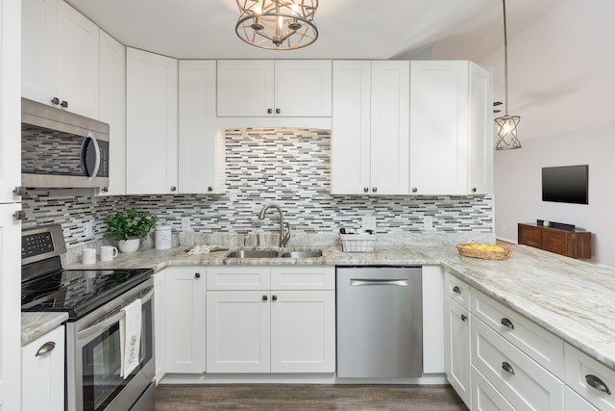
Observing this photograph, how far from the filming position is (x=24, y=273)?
5.52 ft

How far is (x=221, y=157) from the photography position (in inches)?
107

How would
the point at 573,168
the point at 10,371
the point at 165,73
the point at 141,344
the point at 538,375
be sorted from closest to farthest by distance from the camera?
the point at 10,371 → the point at 538,375 → the point at 141,344 → the point at 165,73 → the point at 573,168

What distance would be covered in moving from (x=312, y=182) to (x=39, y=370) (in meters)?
2.13

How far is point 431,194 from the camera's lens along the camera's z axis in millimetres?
2615

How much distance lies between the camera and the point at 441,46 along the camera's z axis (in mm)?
3070

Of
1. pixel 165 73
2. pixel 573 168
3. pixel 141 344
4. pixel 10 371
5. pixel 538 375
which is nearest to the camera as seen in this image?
pixel 10 371

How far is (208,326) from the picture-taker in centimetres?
223

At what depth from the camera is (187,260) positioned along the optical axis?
2.24 m

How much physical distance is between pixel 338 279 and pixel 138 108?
1.95 m

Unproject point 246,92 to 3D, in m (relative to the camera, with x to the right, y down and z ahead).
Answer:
(-0.49, -0.90, 2.54)

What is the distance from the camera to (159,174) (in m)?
2.48

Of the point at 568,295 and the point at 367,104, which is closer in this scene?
the point at 568,295

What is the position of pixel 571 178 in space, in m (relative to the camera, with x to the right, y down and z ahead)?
(4.64, -0.47, 5.56)

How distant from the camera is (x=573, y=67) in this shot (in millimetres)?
3795

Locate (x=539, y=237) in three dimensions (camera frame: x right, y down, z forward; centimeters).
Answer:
(457, 62, 622)

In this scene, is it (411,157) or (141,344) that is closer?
(141,344)

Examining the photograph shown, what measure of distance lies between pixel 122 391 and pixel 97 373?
255mm

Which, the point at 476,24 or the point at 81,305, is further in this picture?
the point at 476,24

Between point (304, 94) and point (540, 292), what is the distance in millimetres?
2010

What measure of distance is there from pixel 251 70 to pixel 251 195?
104 centimetres

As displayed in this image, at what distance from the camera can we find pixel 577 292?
4.85ft

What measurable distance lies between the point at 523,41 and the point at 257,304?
4155mm
